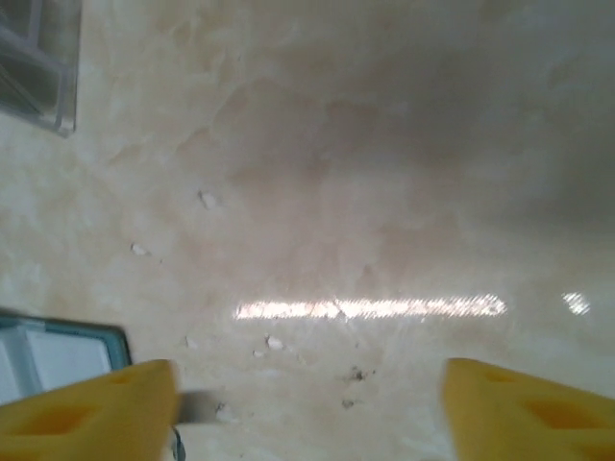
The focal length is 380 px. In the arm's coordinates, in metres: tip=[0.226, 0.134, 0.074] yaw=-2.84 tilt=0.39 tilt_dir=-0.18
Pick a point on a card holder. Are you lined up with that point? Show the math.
Card holder: at (67, 360)
Where the gripper would land: (365, 279)
Gap right in the image ≈ -0.169 m
Gap up in the image ≈ -0.070 m
Image right, in the arm's axes = (cos(yaw), sin(yaw)) = (cos(-2.84), sin(-2.84)) = (-0.955, -0.297)
Image up, in the arm's axes = (-sin(yaw), cos(yaw)) = (0.297, -0.955)
Move = gap right × image right + gap up × image up = -0.169 × (-0.955, -0.297) + (-0.070) × (0.297, -0.955) = (0.141, 0.117) m
Goal = tip + move = (0.226, 0.134) + (0.141, 0.117) = (0.367, 0.251) m
Length of the move = √(0.141² + 0.117²) = 0.183 m
Lined up (within 0.02 m)? 0.183 ≥ 0.02, so no
